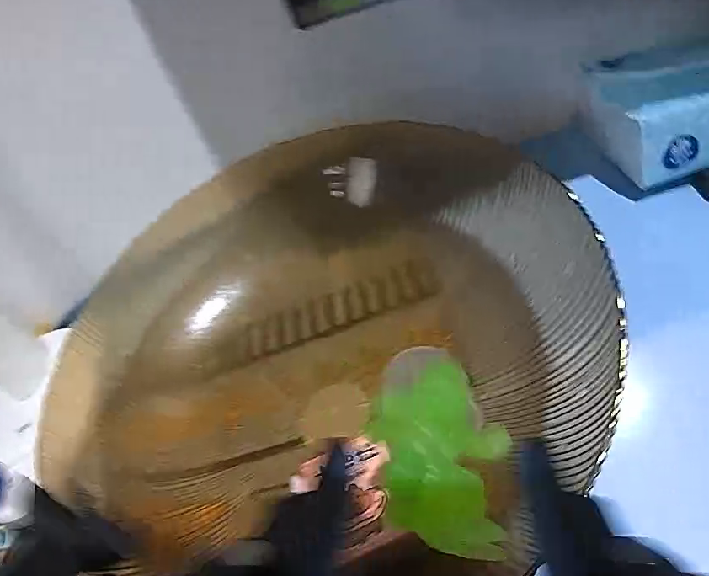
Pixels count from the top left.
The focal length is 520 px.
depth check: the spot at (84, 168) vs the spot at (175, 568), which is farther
The spot at (84, 168)
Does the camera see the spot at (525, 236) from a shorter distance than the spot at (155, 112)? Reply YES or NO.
YES
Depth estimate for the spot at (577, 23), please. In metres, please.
0.271 metres
